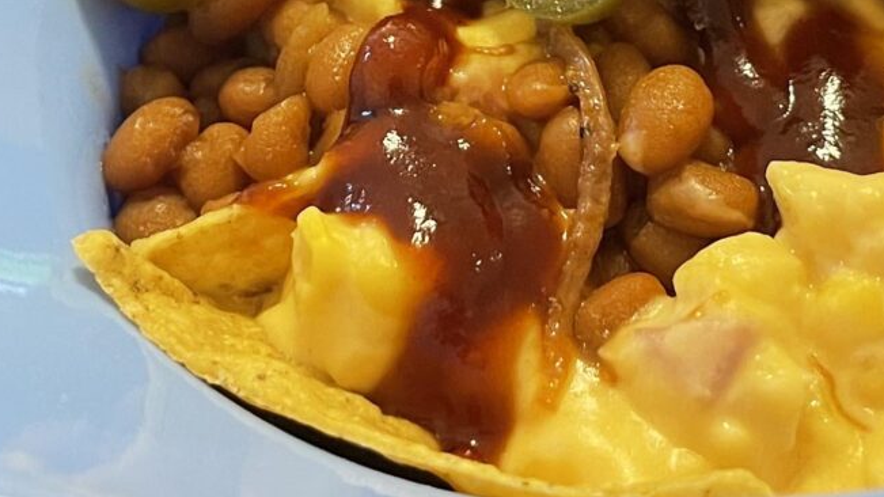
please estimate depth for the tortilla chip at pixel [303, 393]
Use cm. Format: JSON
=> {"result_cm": 31.3}
